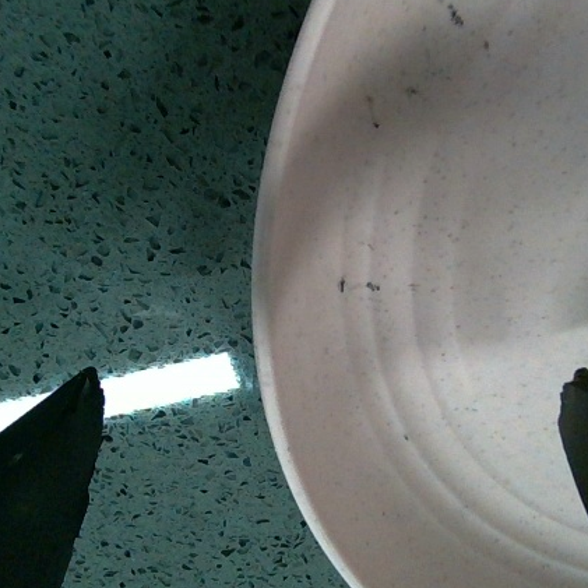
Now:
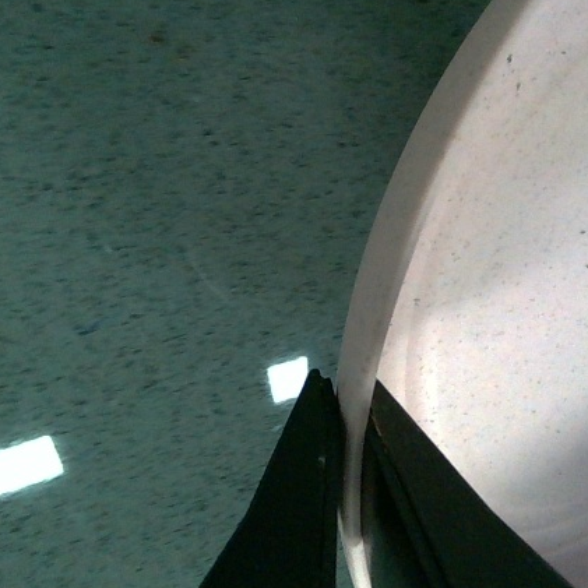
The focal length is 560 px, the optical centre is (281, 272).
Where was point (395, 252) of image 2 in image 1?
moved
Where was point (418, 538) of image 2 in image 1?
on the gripper
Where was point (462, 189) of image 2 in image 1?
moved
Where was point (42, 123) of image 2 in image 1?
out of view
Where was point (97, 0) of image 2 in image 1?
out of view
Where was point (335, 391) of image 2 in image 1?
on the gripper
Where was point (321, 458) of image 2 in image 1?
on the gripper
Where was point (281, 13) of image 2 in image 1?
out of view
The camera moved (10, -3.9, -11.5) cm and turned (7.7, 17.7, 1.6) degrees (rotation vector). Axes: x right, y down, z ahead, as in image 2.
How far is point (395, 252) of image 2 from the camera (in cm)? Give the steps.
Match in image 1: it moved, so can't triangulate
Depth by eye ≈ 7.8 cm
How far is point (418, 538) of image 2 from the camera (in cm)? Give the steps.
Match in image 1: it moves with the camera, so can't triangulate
Depth by eye ≈ 6.3 cm
